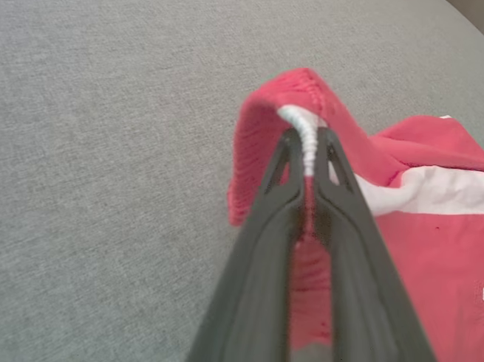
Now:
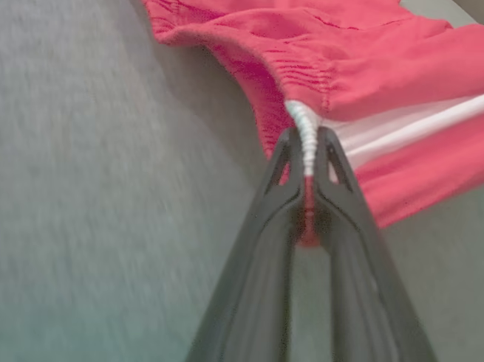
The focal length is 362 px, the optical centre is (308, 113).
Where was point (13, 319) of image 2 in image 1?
out of view
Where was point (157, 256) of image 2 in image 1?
out of view
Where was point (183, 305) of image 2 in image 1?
out of view
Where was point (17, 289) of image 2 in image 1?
out of view
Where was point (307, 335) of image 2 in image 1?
out of view
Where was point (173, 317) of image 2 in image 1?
out of view
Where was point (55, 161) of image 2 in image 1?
out of view
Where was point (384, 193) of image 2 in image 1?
out of view
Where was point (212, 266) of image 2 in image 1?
out of view
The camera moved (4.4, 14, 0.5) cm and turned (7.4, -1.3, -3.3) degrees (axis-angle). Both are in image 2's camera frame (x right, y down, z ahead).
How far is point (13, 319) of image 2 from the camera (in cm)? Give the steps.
In image 1: out of view, so can't triangulate
Depth by eye ≈ 9.0 cm
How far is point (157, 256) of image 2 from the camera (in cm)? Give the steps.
In image 1: out of view, so can't triangulate
Depth by eye ≈ 11.8 cm
